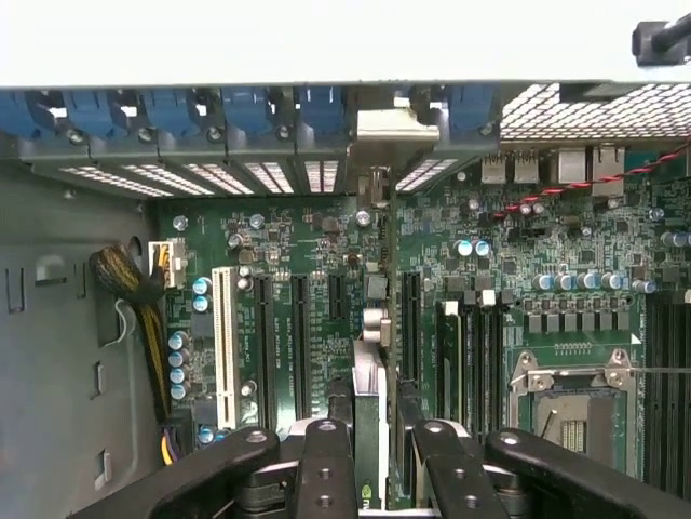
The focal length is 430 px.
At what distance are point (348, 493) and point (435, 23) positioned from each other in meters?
0.092

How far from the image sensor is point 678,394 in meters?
0.248

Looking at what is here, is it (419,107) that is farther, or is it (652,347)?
(652,347)

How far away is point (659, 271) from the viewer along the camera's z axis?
0.244m

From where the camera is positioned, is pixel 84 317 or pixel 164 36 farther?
pixel 84 317

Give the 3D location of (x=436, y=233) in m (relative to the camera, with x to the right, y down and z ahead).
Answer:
(0.051, -0.018, 0.237)

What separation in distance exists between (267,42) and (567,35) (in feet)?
0.203

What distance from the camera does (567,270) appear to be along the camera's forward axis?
9.50 inches

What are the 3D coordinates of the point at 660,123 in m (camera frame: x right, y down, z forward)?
(0.135, -0.060, 0.179)

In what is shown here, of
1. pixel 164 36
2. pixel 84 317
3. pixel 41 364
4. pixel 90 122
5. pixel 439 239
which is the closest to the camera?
pixel 164 36

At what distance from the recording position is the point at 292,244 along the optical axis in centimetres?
23.4

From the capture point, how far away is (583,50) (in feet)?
0.287

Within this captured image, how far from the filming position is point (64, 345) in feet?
0.508

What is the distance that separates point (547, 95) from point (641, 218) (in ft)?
0.489

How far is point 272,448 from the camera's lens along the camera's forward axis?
0.096 m

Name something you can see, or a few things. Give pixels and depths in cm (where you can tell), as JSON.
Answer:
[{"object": "motherboard", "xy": [324, 292], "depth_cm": 23.6}, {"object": "gpu", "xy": [371, 367]}]

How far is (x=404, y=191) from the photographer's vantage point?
8.79 inches

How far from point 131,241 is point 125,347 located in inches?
2.06
